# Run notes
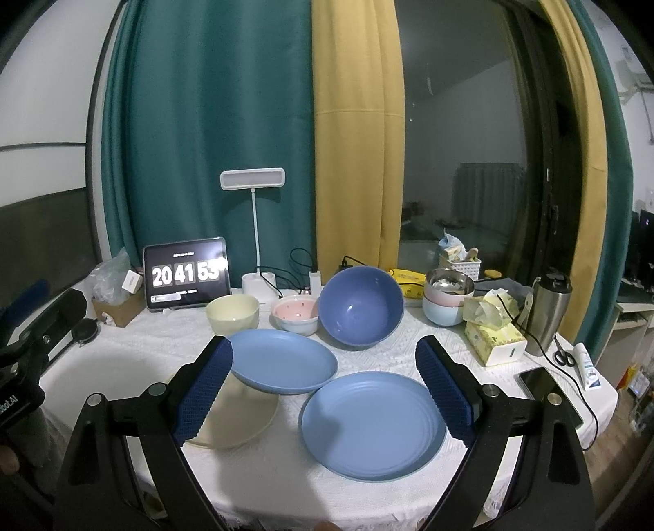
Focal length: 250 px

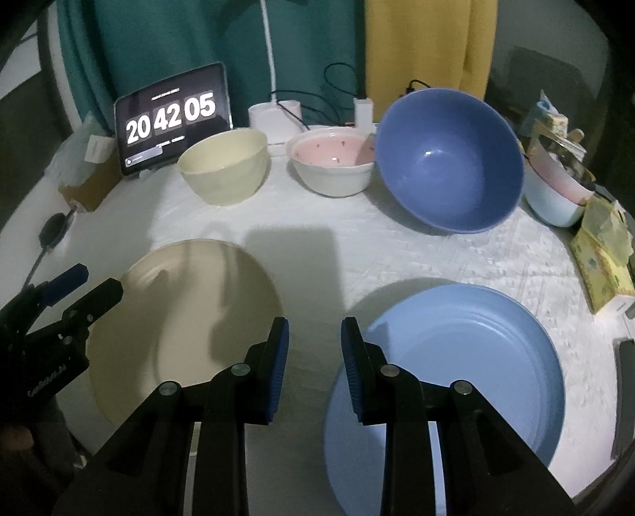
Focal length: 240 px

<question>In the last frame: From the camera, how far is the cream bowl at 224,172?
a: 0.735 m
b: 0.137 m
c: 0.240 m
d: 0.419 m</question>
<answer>c</answer>
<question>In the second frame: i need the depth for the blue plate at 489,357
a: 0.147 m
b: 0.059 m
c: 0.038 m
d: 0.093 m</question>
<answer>a</answer>
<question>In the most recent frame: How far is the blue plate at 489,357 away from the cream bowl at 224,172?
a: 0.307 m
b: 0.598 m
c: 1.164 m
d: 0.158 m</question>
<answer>a</answer>
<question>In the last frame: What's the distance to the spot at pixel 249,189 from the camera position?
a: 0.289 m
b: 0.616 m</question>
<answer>a</answer>
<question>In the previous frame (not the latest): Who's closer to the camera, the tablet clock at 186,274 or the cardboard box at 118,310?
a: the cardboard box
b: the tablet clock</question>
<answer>a</answer>
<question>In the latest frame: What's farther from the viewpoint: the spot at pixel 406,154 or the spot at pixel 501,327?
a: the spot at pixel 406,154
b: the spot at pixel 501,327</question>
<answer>a</answer>
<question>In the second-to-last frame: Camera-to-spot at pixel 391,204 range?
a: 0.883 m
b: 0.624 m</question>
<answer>b</answer>
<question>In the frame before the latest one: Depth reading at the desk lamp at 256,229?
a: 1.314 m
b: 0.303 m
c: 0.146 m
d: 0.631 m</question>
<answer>d</answer>
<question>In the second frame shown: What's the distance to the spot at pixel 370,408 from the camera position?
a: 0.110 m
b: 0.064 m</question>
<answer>b</answer>
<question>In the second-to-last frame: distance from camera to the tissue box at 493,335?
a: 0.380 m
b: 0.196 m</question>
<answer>a</answer>
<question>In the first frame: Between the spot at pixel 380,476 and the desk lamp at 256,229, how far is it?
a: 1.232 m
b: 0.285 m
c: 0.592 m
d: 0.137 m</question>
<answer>c</answer>
